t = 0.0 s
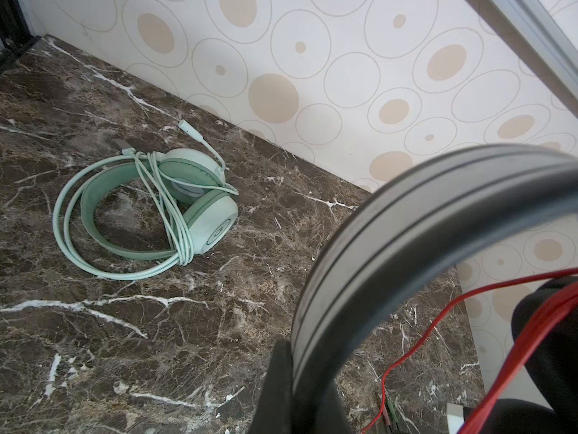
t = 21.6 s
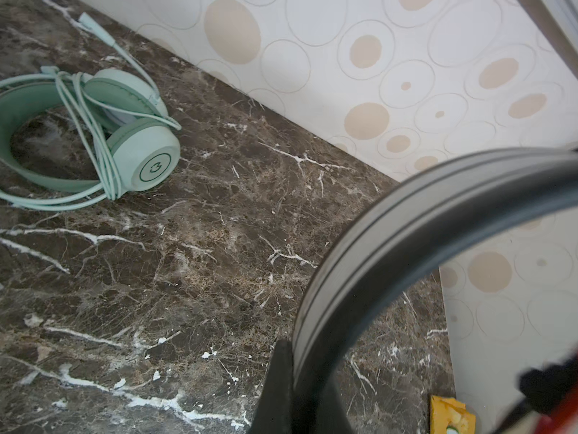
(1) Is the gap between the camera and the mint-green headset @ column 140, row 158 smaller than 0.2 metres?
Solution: nope
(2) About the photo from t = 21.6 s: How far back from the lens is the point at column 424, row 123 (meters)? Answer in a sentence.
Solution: The depth at the point at column 424, row 123 is 0.558 metres.
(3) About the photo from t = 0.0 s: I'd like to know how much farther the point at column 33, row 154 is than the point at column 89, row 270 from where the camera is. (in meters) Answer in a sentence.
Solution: The point at column 33, row 154 sits deeper in the scene than the point at column 89, row 270, by 0.054 metres.
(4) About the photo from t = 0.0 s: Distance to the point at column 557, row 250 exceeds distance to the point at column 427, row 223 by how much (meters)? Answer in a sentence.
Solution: Along the optical axis, the point at column 557, row 250 is offset behind the point at column 427, row 223 by 0.562 metres.
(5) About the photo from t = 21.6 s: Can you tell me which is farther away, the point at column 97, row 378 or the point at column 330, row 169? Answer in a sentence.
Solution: Seen from the camera, of the point at column 97, row 378 and the point at column 330, row 169 the further one is the point at column 330, row 169.
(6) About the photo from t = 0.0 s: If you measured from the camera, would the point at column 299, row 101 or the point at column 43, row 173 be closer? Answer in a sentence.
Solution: Looking at the point at column 299, row 101 and the point at column 43, row 173, the camera sits closer to the point at column 43, row 173.
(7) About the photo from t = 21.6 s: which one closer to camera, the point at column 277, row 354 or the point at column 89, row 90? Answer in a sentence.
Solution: Comparing the point at column 277, row 354 with the point at column 89, row 90, the nearer to the camera is the point at column 277, row 354.
